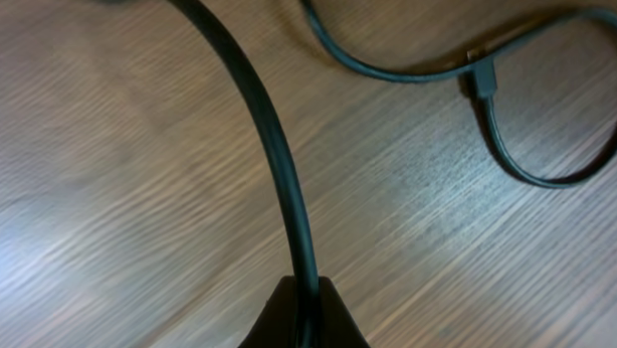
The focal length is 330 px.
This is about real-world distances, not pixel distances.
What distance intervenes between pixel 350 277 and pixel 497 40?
164 mm

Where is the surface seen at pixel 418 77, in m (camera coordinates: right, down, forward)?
(0.060, -0.053, 0.178)

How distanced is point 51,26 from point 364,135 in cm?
15.0

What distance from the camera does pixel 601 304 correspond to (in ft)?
0.834

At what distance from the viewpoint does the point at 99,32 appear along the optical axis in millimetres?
139

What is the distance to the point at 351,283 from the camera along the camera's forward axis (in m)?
0.192

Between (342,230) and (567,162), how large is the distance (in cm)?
16.6

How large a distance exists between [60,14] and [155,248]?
11.1 centimetres

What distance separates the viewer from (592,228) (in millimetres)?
237

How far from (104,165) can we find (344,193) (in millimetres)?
119

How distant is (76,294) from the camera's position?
154 millimetres

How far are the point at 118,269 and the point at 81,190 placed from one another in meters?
0.041

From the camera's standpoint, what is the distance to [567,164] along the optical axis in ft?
0.723

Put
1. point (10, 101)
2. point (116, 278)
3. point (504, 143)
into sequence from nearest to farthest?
point (10, 101) < point (116, 278) < point (504, 143)

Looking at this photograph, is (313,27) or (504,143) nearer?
(313,27)

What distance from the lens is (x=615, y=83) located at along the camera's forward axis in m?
0.219

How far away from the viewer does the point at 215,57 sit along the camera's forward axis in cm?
15.3

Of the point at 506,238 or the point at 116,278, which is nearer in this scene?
the point at 116,278

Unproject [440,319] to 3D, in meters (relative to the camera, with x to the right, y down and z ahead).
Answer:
(0.087, 0.096, 0.215)

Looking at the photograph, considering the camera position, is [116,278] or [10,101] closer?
[10,101]

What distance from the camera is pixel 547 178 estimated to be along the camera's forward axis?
218 millimetres

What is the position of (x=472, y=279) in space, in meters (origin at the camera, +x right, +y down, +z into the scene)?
(0.109, 0.070, 0.216)

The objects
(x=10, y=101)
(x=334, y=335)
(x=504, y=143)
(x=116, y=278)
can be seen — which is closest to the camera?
(x=334, y=335)
